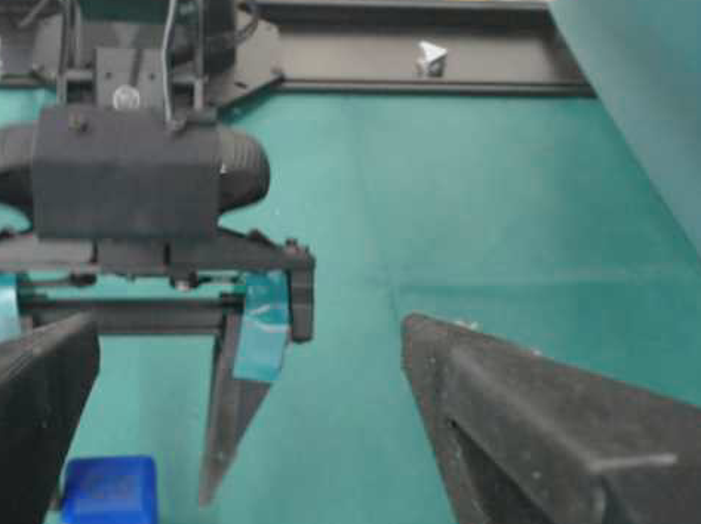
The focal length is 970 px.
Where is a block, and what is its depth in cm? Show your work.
Pixel: (110, 515)
Opposite edges: (60, 519), (158, 514)
Apparent size = √((158 - 60)² + (519 - 514)²) = 98 px
True size ≈ 3.7 cm
Distance = focal length · true size / apparent size = 970 · 3.7 / 98 = 36.6 cm
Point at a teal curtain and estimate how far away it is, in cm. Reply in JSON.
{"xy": [670, 95], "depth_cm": 63.0}
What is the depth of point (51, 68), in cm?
68.1
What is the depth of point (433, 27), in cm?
80.9
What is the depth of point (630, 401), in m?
0.105
